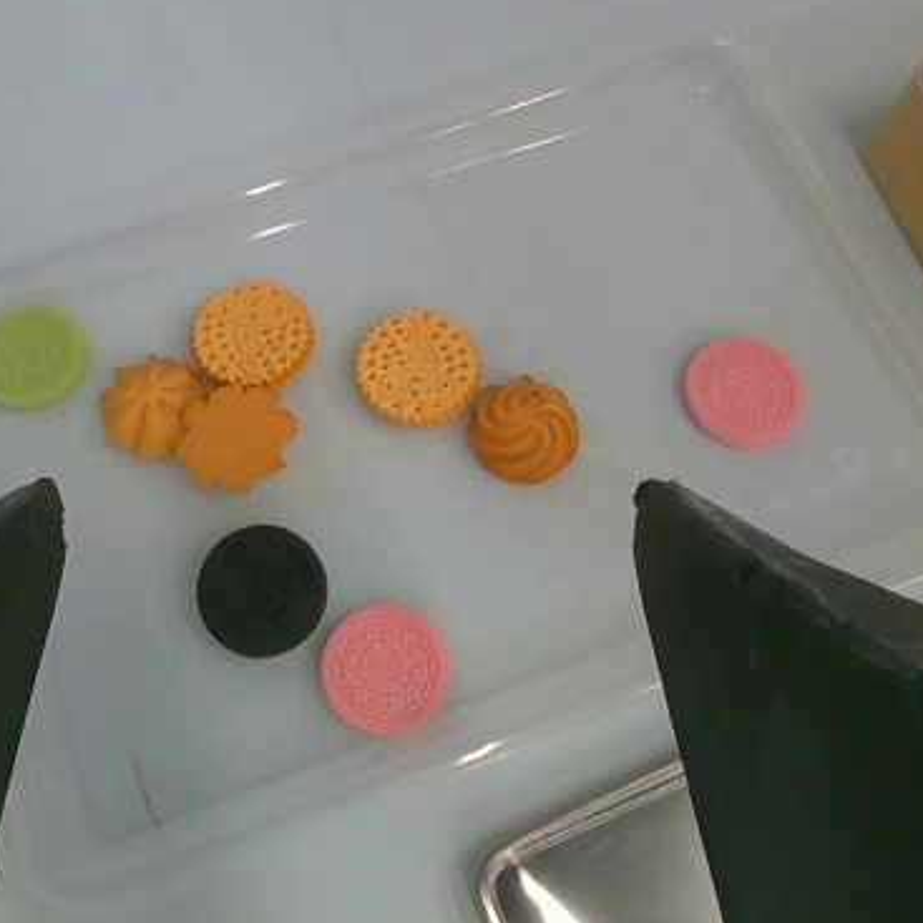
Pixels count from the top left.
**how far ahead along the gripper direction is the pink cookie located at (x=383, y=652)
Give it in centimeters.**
Approx. 6.6 centimetres

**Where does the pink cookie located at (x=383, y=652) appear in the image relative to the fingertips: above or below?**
Below

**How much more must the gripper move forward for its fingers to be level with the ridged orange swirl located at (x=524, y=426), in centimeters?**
Approx. 14.1 centimetres

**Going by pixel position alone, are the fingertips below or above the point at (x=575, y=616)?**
Above

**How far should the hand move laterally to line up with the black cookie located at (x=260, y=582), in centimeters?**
Left by 3.1 centimetres

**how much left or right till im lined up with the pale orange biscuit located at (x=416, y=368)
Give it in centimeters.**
Right by 2.6 centimetres

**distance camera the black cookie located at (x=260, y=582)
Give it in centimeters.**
Approx. 34.4 centimetres

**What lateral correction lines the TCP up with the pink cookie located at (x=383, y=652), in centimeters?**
Right by 1.2 centimetres

